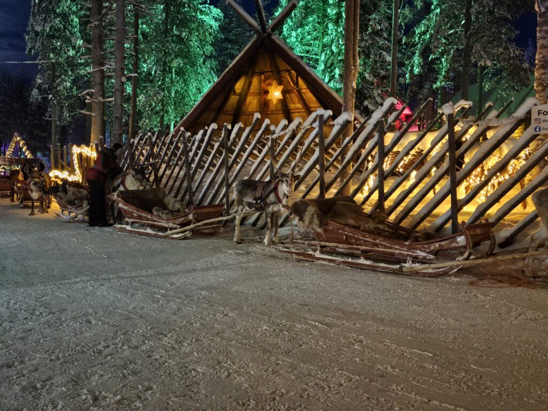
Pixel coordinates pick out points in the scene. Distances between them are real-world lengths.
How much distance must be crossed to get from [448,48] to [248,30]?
20.4 m

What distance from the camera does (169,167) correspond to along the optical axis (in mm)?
13234

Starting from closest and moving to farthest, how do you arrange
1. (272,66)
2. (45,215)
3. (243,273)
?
(243,273)
(45,215)
(272,66)

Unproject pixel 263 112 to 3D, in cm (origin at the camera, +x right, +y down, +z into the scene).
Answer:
(-50, -423, 1906)

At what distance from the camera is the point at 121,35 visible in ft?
49.3

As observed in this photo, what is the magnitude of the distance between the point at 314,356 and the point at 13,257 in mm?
5632

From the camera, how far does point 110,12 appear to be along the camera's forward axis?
17703mm

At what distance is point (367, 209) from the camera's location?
9.34 metres

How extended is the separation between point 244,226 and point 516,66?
51.7 feet

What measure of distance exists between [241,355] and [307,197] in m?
7.12

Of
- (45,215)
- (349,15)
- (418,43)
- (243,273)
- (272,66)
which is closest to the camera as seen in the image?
(243,273)

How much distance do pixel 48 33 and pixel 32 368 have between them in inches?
1090

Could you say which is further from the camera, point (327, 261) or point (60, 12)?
point (60, 12)

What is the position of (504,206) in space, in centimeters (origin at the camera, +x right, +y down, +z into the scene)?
(331, 2, 602)

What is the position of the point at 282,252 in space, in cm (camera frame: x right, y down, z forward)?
(15, 79, 700)

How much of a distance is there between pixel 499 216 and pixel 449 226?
0.81 metres

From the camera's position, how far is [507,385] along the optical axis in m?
2.56

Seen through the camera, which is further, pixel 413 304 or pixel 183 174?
pixel 183 174

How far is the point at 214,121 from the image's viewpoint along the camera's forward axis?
18.4m

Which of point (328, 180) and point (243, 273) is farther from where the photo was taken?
point (328, 180)

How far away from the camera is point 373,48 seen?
1786 cm

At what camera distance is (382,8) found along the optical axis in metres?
18.0

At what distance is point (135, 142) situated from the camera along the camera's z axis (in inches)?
525
